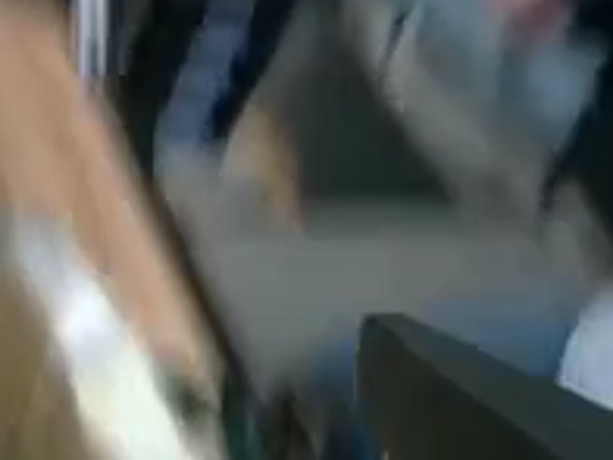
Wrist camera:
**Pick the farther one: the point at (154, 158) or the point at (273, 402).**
The point at (154, 158)

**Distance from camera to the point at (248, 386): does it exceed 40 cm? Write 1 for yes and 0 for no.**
1

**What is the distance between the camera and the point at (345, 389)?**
About 49.2 cm

